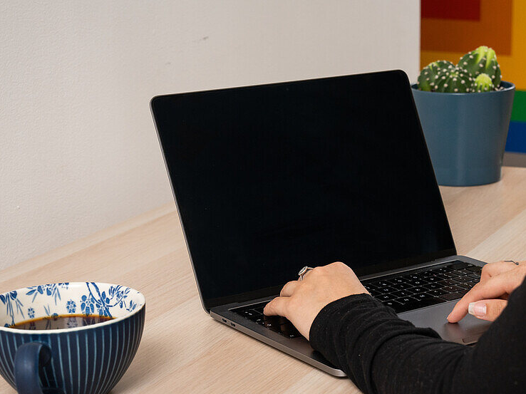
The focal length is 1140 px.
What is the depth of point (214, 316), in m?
1.010
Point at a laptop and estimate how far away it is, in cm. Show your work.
Position in the image: (311, 200)
Endpoints: (155, 122), (477, 280)
Span in pixels = √((477 − 155)² + (280 − 122)²) = 359 px
Physical span ≈ 34.2 cm
Distance from the camera = focal length × physical span / span in pixels = 1140 × 34.2 / 359 = 108.6 cm
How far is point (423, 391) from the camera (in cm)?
77.9
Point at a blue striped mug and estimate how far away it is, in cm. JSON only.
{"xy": [64, 347], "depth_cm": 81.3}
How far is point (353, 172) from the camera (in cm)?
112.7
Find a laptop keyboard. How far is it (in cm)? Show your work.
Position in the image: (392, 291)
Endpoints: (232, 310), (479, 275)
Span in pixels = √((479 − 232)² + (310 − 275)²) = 249 px
Physical span ≈ 22.7 cm
Distance from the camera = focal length × physical span / span in pixels = 1140 × 22.7 / 249 = 103.9 cm
